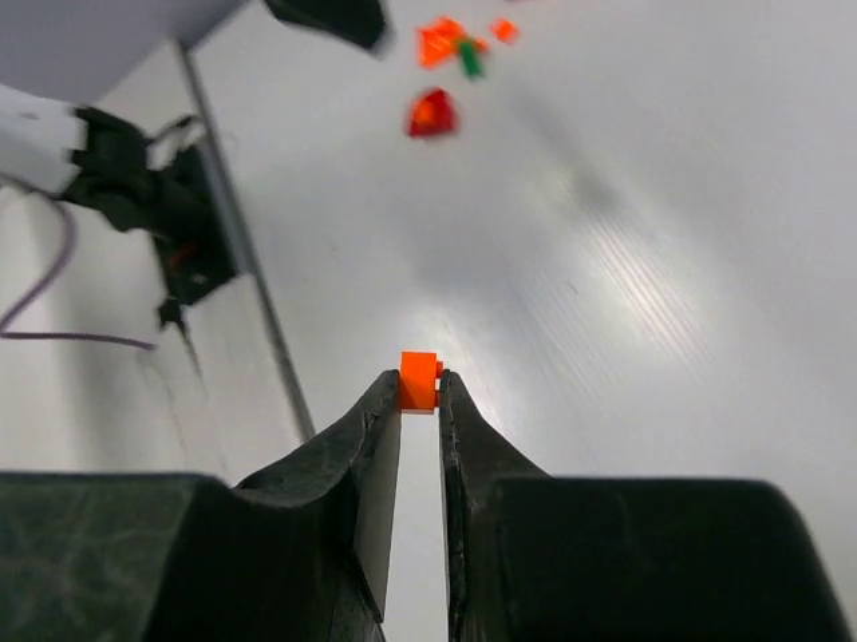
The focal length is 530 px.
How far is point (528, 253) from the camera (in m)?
0.419
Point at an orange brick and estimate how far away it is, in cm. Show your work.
Position in the image: (418, 380)
Edges: (418, 414), (422, 352)
Size in pixels = √((422 − 418)² + (414 − 352)²) = 62 px
Actual size ≈ 1.7 cm
Distance = focal length × actual size / size in pixels = 530 × 1.7 / 62 = 14.5 cm
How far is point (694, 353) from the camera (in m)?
0.353
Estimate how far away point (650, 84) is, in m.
0.411
